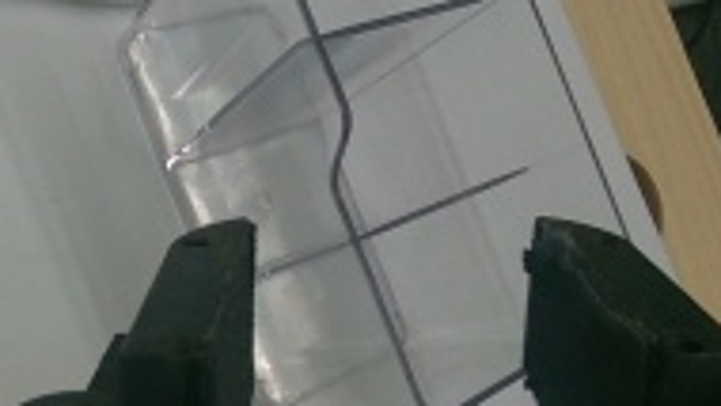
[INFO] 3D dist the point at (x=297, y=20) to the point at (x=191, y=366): 11.2 centimeters
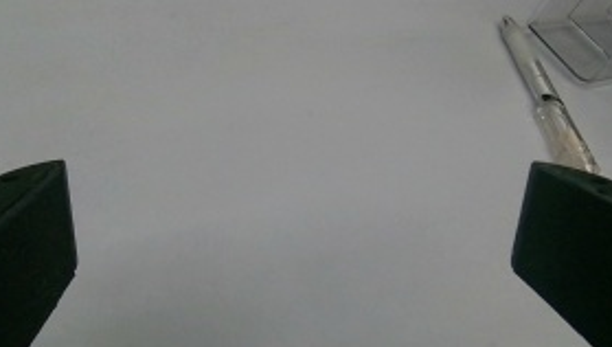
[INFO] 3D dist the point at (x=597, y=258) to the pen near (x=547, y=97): 22.1 centimeters
